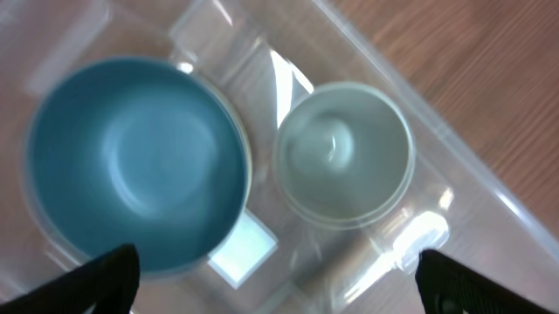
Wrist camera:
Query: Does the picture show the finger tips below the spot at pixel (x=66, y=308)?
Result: No.
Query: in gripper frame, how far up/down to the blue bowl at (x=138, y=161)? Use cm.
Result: Down by 5.3 cm.
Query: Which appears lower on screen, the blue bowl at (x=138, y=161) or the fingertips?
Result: The fingertips.
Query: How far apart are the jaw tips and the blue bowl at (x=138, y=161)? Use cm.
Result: 23.1 cm.
